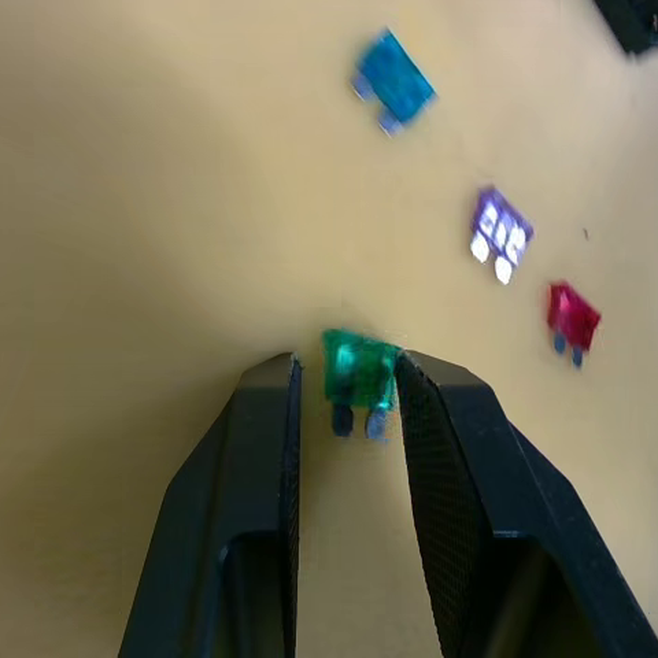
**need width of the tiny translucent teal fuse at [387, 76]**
It's about 18 mm across.

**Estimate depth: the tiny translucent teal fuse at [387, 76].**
It's roughly 118 mm from the lens.

